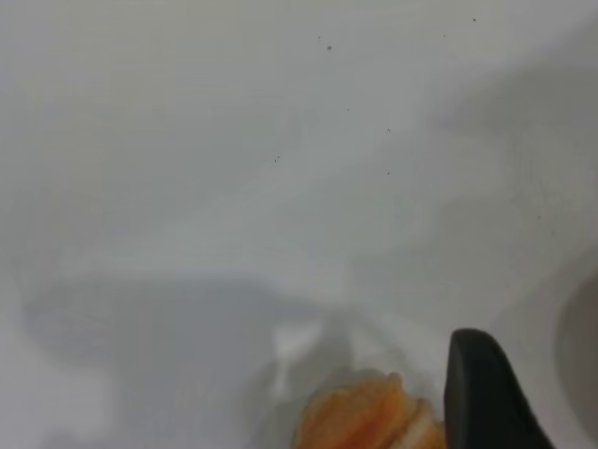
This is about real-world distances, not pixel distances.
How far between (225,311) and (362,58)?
0.422 feet

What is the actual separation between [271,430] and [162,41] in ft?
0.547

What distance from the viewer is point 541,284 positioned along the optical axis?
0.917ft

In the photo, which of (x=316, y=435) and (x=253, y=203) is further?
(x=253, y=203)

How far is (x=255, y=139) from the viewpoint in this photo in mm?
270

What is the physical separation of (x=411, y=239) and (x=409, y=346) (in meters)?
0.046

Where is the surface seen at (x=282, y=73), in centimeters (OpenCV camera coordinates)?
(-0.7, -6.6, 27.7)

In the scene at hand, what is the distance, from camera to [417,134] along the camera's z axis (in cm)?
28.3

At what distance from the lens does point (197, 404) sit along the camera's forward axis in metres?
0.245

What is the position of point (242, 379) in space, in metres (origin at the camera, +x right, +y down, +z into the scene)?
(-0.022, 0.061, 0.250)

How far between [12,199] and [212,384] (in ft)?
0.346

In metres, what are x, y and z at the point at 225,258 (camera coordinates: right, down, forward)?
(-0.030, 0.014, 0.258)

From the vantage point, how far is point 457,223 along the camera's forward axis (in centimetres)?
27.8

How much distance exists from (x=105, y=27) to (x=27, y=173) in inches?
2.73

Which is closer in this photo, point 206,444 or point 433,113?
point 206,444

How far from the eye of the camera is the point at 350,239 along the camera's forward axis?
10.56 inches

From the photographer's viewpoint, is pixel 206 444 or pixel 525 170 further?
pixel 525 170

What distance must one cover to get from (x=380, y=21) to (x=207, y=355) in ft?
0.550

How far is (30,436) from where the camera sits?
23.3 cm

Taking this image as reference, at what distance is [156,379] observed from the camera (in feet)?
0.801

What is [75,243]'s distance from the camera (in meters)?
0.249
